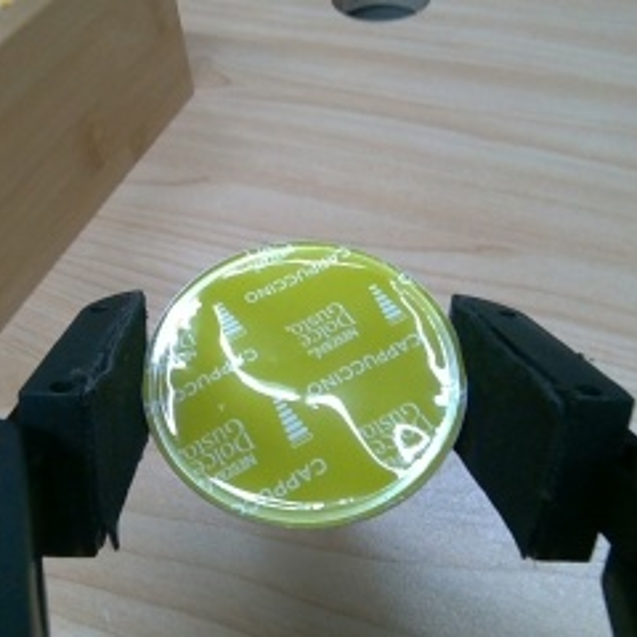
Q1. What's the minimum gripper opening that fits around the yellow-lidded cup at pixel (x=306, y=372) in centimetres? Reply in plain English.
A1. Probably around 4.4 centimeters.

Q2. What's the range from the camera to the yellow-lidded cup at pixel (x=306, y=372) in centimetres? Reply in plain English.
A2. Estimated at 8.1 centimeters.

